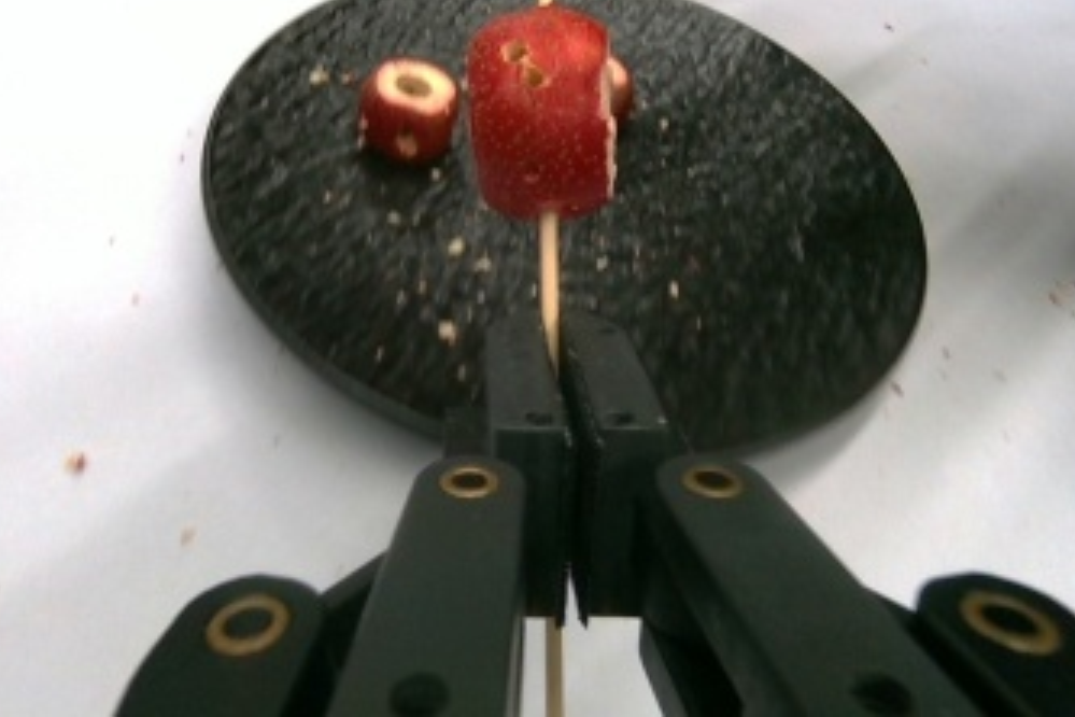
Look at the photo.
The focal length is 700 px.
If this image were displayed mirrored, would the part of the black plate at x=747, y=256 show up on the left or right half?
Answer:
left
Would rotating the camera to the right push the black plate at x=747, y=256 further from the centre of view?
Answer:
no
